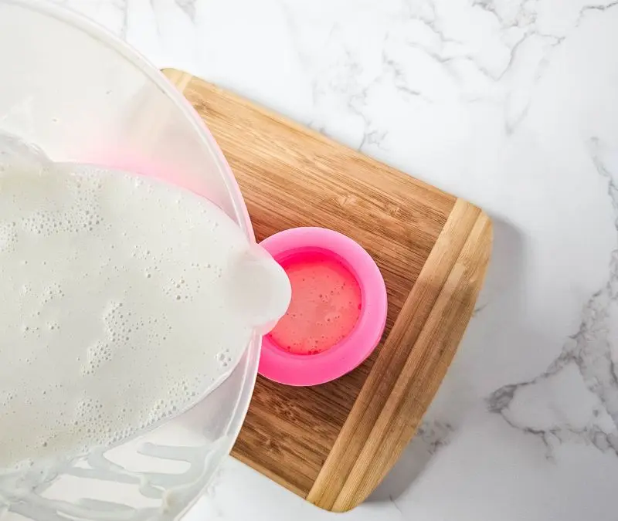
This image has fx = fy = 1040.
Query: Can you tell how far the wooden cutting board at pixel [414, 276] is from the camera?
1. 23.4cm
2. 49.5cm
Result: 2
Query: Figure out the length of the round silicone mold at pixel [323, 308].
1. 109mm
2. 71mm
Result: 2
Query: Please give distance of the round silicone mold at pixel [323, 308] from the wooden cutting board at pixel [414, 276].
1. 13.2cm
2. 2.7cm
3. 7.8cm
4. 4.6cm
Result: 4
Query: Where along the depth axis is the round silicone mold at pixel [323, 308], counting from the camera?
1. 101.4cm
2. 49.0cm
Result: 2
